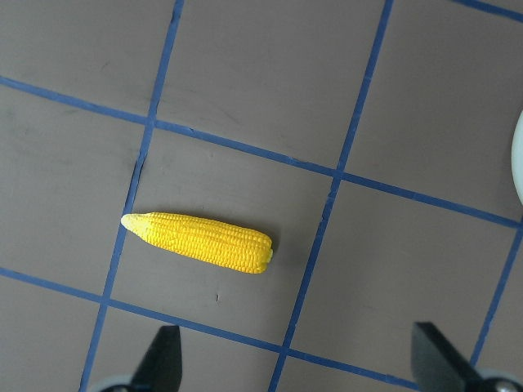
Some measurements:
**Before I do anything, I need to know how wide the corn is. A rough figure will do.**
5 cm.

